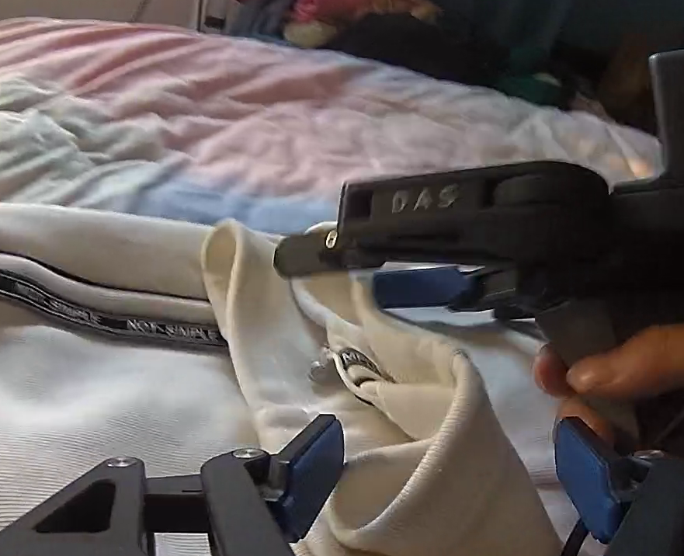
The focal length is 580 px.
I'm trying to figure out if the spot at (227, 151) or the spot at (345, 102) is closer to the camera. Which?
=> the spot at (227, 151)
If I'm looking through this camera, how far away is the spot at (9, 49)?
=> 51.1 cm
Estimate depth: the spot at (577, 105).
=> 143.8 cm
Distance from the spot at (320, 161) to the spot at (577, 105)?
=> 121.0 cm
distance camera the spot at (57, 136)
=> 40.2 cm
Tell me how far into the scene the spot at (130, 397) sits, measured from the camera.
=> 22.0 cm
